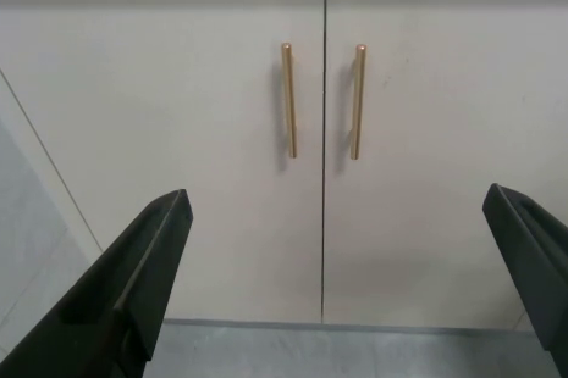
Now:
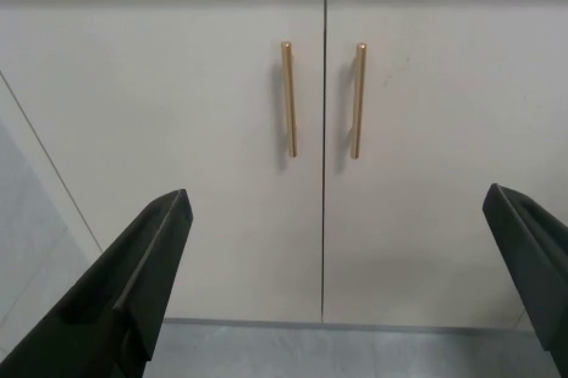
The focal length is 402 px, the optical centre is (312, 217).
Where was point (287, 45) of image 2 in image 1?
[287, 46]
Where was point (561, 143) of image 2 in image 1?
[560, 144]
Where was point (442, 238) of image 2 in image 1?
[442, 239]
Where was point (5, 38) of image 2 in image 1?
[6, 39]
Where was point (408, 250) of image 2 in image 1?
[408, 251]
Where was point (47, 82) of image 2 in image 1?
[48, 83]
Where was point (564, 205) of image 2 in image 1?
[564, 206]
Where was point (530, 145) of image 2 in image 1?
[529, 146]
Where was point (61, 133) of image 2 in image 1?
[62, 134]
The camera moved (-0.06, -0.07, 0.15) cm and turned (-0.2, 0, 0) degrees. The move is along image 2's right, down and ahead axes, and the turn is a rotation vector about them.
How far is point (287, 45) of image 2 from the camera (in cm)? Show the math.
Match in image 1: (287, 46)
Lens distortion: small
Without the rotation = (287, 46) rotated by (0.2, 0, 0) degrees = (287, 44)
Parallax in y = 44 - 45 = -1 px, too small to triangulate
Estimated depth ~ 39.1 cm
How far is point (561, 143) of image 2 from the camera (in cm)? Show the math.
Match in image 1: (560, 144)
Lens distortion: small
Without the rotation = (560, 144) rotated by (0.2, 0, 0) degrees = (560, 143)
Parallax in x = 560 - 561 = -1 px, too small to triangulate
Estimated depth ~ 48.9 cm
